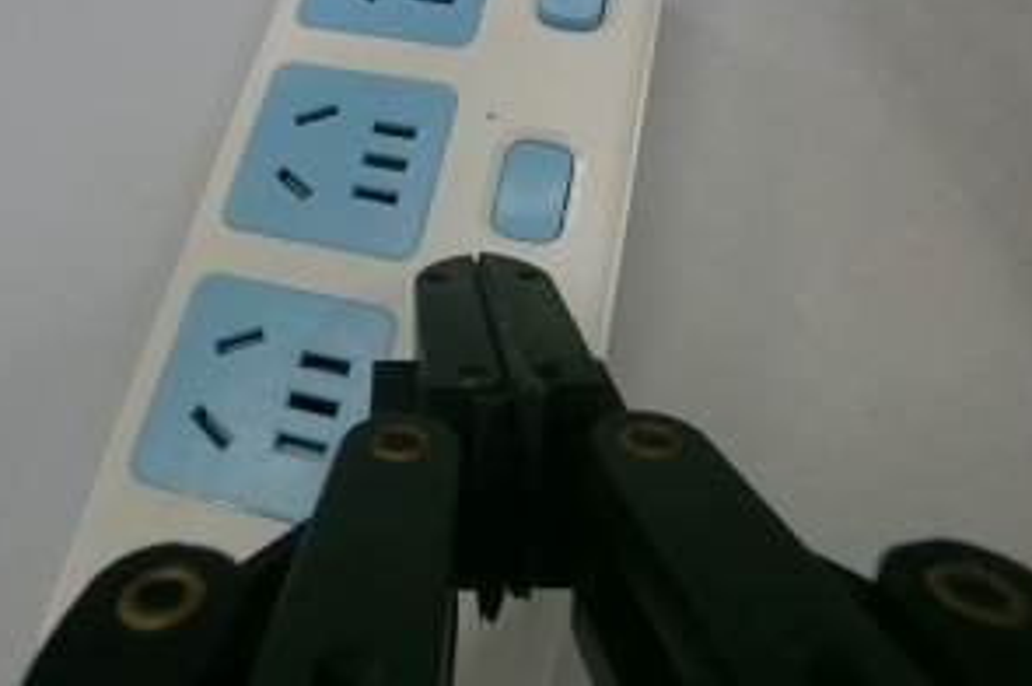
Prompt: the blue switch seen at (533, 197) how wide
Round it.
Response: 1 centimetre

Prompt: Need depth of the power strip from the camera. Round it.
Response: 13 centimetres

